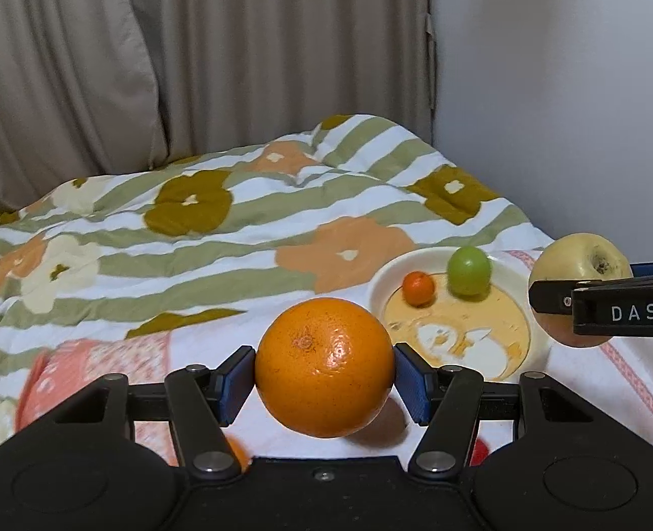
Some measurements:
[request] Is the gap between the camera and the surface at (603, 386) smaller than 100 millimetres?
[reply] No.
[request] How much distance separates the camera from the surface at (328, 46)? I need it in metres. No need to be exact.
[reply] 1.19 metres.
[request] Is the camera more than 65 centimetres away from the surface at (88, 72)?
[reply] Yes.
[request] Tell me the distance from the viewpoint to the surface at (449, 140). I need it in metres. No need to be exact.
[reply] 1.37 metres.
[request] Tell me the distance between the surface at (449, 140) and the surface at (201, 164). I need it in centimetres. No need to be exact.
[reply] 92 centimetres.
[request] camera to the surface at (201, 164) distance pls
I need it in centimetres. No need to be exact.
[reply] 116 centimetres.
